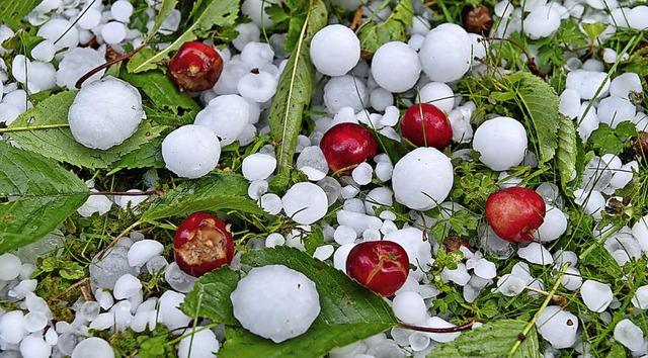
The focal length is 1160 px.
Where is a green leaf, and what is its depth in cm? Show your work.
Position in the image: (64, 138)
Opposite edges: (9, 125), (157, 136)
Span in pixels = √((157 − 9)² + (136 − 125)²) = 148 px
True span ≈ 6.0 cm
Depth = focal length × true span / span in pixels = 1160 × 6.0 / 148 = 47.0 cm
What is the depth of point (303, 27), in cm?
50.7
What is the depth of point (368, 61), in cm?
51.5
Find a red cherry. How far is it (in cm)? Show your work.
Position in the image: (203, 244)
Opposite edges: (186, 272), (218, 218)
Span in pixels = √((218 − 186)² + (272 − 218)²) = 63 px
True span ≈ 2.3 cm
Depth = focal length × true span / span in pixels = 1160 × 2.3 / 63 = 42.3 cm
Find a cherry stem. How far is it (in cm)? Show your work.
Position in the image: (437, 329)
Opposite edges: (398, 327), (472, 326)
Span in pixels = √((472 − 398)² + (327 − 326)²) = 74 px
True span ≈ 2.8 cm
Depth = focal length × true span / span in pixels = 1160 × 2.8 / 74 = 43.9 cm
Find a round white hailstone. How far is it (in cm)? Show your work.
Position in the image: (275, 302)
Opposite edges: (230, 296), (319, 307)
Span in pixels = √((319 − 230)² + (307 − 296)²) = 90 px
True span ≈ 3.2 cm
Depth = focal length × true span / span in pixels = 1160 × 3.2 / 90 = 41.2 cm
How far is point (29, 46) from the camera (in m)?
0.500
